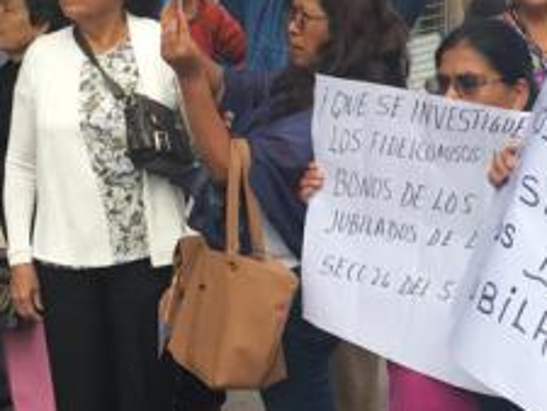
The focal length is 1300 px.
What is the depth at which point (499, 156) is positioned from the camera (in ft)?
8.04

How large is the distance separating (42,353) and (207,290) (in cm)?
121

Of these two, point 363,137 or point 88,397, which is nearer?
point 363,137

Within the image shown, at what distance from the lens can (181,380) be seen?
16.3 ft

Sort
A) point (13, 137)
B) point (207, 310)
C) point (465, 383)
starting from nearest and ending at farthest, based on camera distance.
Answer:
1. point (465, 383)
2. point (207, 310)
3. point (13, 137)

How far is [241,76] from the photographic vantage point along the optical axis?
390cm

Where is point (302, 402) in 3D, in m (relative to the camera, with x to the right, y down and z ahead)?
(0.08, 0.50, 3.33)

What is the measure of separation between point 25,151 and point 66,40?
13.5 inches

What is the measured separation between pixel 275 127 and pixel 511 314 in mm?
1178

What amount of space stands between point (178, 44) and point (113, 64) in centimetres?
50

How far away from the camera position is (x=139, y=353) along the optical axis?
12.6 ft

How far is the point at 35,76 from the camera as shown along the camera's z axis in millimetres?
3759

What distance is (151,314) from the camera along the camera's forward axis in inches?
150

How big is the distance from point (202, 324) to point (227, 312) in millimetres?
119

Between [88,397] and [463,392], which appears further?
[88,397]

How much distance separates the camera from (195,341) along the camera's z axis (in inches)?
128

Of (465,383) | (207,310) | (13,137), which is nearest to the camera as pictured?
(465,383)

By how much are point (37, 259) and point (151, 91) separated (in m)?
0.58

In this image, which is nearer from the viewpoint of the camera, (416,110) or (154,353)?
(416,110)

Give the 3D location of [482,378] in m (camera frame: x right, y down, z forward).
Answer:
(0.36, 0.29, 2.22)

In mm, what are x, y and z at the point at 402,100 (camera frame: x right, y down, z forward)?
(280, -227, 2817)

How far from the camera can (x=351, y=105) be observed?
294cm

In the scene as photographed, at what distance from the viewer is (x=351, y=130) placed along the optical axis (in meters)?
2.95
